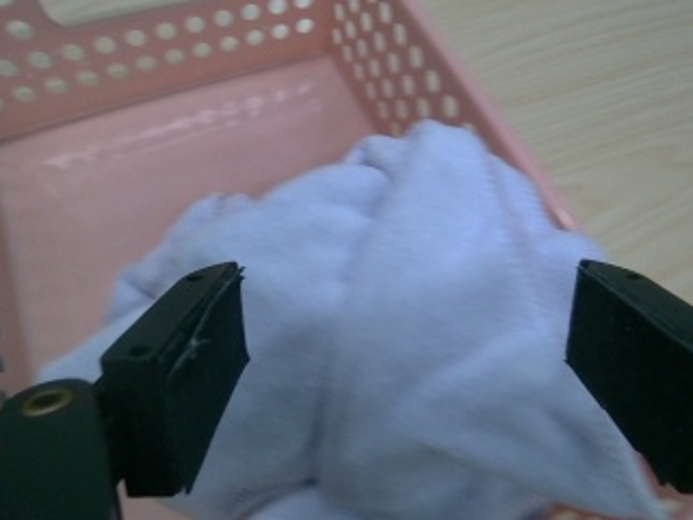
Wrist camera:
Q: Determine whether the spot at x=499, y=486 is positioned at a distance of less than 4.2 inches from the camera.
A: No.
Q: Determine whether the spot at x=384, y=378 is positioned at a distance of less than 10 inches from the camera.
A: Yes.
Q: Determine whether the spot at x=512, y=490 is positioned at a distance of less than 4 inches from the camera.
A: No.
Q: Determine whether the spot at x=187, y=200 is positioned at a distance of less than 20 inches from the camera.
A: Yes.
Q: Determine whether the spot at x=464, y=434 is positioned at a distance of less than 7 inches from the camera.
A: Yes.
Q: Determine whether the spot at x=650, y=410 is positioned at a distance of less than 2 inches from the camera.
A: No.
